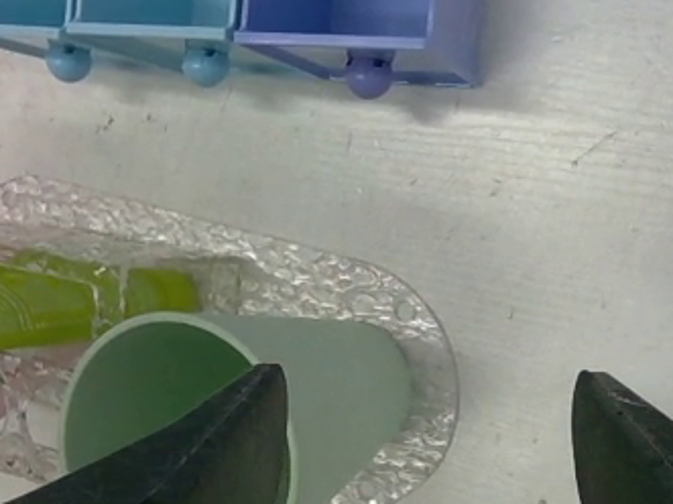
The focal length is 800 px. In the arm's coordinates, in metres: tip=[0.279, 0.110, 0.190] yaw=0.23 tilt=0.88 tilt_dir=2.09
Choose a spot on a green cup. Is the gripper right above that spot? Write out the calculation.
Green cup: at (153, 366)
Spot straight below the gripper: (582, 317)
Error right in the picture ≈ -0.131 m
Error up in the picture ≈ -0.014 m
Picture right, in the arm's axes = (cos(yaw), sin(yaw)) = (cos(0.23), sin(0.23)) = (0.974, 0.228)
Picture up, in the arm's axes = (-sin(yaw), cos(yaw)) = (-0.228, 0.974)
Move = error right * picture right + error up * picture up = -0.131 * (0.974, 0.228) + (-0.014) * (-0.228, 0.974) = (-0.124, -0.044) m
Goal = tip + move = (0.279, 0.110) + (-0.124, -0.044) = (0.155, 0.066) m
Distance to move = sqrt((-0.124)^2 + (-0.044)^2) = 0.132 m
Lined up (within 0.02 m)? 0.132 >= 0.02, so no
